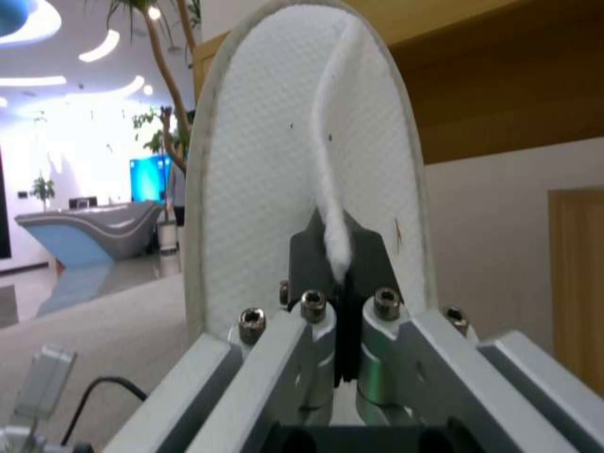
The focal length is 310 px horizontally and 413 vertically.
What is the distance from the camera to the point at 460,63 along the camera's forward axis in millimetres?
696

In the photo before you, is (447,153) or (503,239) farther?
(503,239)

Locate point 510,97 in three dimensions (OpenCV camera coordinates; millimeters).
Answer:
(466, -217, 676)

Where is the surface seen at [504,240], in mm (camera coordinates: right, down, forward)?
(664, 34, 992)

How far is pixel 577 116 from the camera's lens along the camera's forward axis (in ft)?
2.093

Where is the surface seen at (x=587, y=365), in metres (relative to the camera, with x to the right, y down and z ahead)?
(0.516, 0.189, 0.547)

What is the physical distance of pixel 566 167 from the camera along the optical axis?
0.907 metres

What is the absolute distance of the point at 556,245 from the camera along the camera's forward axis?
2.236ft

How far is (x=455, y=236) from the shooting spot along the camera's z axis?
105.5 centimetres

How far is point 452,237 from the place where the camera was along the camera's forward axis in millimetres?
1060

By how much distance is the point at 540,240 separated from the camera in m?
0.949

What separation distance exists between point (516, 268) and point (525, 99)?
0.490 meters

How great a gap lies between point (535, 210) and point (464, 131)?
1.408ft

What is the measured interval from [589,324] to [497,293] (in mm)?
498

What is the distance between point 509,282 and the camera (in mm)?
994

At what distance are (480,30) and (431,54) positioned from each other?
95mm

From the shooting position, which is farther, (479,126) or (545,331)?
(545,331)

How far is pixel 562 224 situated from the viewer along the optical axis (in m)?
0.630

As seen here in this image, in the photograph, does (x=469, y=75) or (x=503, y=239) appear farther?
(x=503, y=239)

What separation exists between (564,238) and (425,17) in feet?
1.580

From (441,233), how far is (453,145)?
386 millimetres
